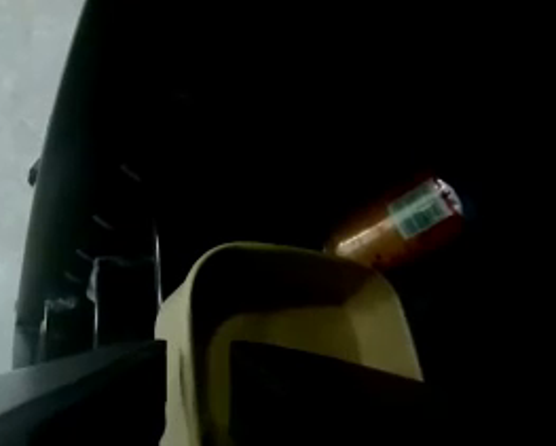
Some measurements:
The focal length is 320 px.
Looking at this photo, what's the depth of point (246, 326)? Around 0.159 metres.
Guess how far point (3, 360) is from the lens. Around 0.473 metres.
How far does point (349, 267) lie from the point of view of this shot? Around 0.188 metres.
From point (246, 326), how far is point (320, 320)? Around 0.050 metres.
